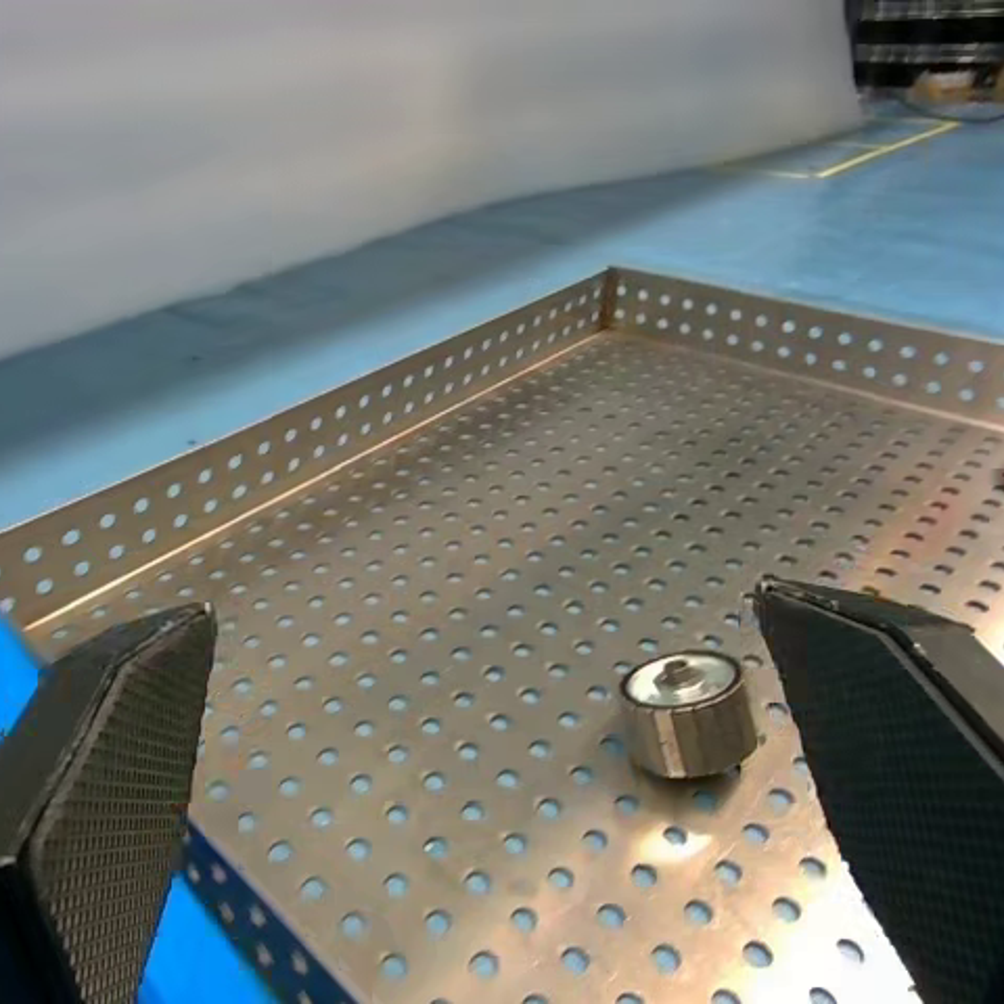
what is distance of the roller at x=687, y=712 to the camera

22.4 cm

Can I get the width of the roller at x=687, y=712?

3.5 cm

